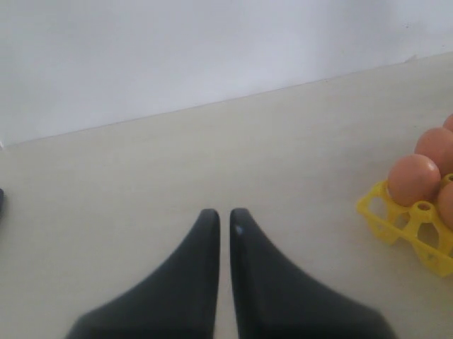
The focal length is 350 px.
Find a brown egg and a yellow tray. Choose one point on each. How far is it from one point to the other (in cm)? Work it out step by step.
Brown egg: pixel (414, 176), depth ≈ 30.2 cm
Yellow tray: pixel (387, 227), depth ≈ 31.0 cm
Offset across the image ≈ 4.9 cm
Depth offset = 31.0 - 30.2 = 0.8 cm
Straight-line distance = √(offset across the image² + depth offset²) = √(4.9² + 0.8²) = 5.0 cm
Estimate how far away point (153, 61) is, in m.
0.636
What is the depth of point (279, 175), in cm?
44.7
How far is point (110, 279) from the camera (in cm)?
35.9
